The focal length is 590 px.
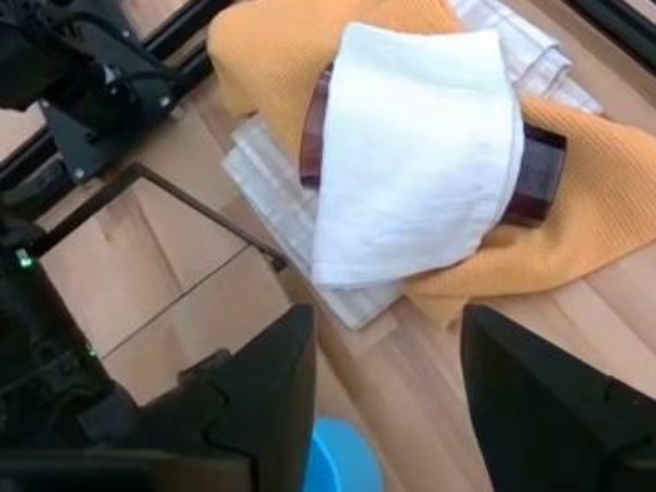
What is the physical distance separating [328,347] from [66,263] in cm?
28.1

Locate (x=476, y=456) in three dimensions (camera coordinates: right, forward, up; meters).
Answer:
(0.097, 0.389, -0.137)

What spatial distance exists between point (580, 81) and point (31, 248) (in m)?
0.38

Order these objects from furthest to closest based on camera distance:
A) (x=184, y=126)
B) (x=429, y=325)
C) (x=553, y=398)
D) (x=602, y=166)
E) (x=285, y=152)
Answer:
(x=184, y=126) > (x=285, y=152) > (x=429, y=325) > (x=602, y=166) > (x=553, y=398)

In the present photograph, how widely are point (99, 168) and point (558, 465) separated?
1.802 feet

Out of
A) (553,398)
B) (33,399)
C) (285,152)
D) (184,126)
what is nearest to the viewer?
(553,398)

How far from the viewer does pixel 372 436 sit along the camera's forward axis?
1.369 feet

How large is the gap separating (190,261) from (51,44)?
20.2 cm

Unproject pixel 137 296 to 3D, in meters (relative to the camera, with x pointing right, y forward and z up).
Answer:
(-0.166, 0.524, -0.043)

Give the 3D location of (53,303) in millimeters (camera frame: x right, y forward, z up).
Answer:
(-143, 314, -30)

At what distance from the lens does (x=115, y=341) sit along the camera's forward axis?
0.52 meters

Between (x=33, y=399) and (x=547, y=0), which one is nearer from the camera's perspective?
(x=33, y=399)

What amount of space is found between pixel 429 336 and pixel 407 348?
1.8cm

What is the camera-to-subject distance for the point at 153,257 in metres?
0.53

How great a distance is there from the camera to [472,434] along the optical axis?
394mm

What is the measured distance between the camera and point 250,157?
486mm

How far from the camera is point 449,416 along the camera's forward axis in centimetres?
40.2

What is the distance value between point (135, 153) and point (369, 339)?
0.30 metres

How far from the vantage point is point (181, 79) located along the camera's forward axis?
1.816ft

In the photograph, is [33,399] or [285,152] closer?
[33,399]

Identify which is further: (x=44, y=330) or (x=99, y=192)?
(x=99, y=192)

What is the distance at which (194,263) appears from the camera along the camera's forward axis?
1.680 feet

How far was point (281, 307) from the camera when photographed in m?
0.46
